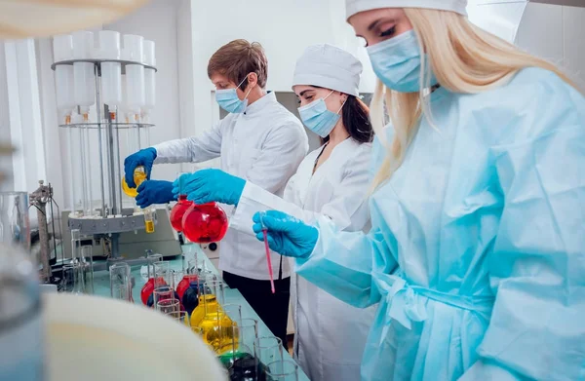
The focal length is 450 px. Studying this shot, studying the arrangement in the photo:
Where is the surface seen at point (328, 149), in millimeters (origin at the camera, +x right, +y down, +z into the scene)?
(134, -154, 1678)

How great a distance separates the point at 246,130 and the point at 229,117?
10.5 inches

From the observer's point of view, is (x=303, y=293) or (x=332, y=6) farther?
(x=332, y=6)

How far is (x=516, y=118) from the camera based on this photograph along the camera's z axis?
2.54 feet

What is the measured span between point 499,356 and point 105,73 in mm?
1628

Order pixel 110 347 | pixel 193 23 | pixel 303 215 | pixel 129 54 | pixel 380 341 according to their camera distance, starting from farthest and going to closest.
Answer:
1. pixel 193 23
2. pixel 129 54
3. pixel 303 215
4. pixel 380 341
5. pixel 110 347

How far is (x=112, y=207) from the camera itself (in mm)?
1895

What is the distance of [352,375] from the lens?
57.4 inches

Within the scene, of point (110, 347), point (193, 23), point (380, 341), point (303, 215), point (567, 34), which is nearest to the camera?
point (110, 347)

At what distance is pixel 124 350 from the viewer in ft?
0.82

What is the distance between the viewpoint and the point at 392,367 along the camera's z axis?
102 centimetres

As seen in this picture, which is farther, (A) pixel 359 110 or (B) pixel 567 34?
(B) pixel 567 34

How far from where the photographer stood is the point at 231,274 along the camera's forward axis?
2.08 metres

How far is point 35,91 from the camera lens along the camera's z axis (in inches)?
85.0

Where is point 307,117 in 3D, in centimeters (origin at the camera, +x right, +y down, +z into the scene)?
(5, -27, 162)

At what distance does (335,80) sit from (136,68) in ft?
2.71

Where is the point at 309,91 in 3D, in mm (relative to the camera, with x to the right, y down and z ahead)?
(63, -370, 1658)

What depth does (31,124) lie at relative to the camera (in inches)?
58.9

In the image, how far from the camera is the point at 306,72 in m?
1.64

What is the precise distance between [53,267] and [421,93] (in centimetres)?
148

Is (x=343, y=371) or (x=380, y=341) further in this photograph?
(x=343, y=371)

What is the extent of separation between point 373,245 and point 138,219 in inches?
42.8

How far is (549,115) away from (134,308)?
732mm
